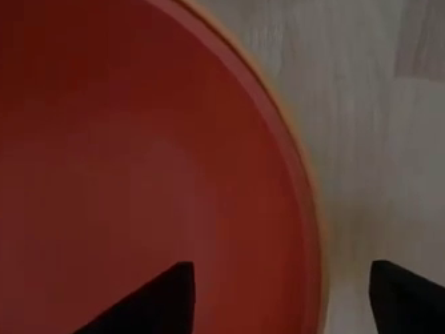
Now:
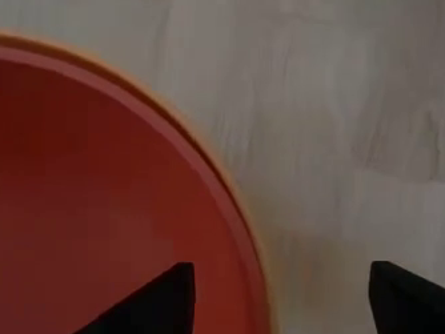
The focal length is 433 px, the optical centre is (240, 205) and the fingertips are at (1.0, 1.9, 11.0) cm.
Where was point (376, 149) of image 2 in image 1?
[423, 53]
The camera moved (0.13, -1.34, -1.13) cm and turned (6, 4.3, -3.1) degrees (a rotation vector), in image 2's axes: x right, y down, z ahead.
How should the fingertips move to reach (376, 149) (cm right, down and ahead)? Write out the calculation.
In image 1: (423, 53)
Lens distortion: small
With the camera's turn undone = (423, 53) rotated by (-6, -4.3, 3.1) degrees = (387, 114)
Shift in y = 114 − 149 = -35 px
Pixels from centre = 114 − 205 = -91 px
Depth = (focal length × move down − pixels from centre × move ahead) / shift = (433 × (-1.34) − (-91) × (-1.13)) / (-35) = (-580.22 − 102.83) / (-35) = -683.05 / (-35) = 19.5 cm
Right of the camera = (x − centre x) × depth / focal length = (376 − 240) × 19.5 / 433 = 6.1 cm
Down from the camera = (y − centre y) × depth / focal length = (149 − 205) × 19.5 / 433 = -2.5 cm
Offset = (right, down, depth) − fingertips = (6.1, -2.5, 19.5) − (1.0, 1.9, 11.0) = (5.1, -4.4, 8.5) cm
Between the fingers? no
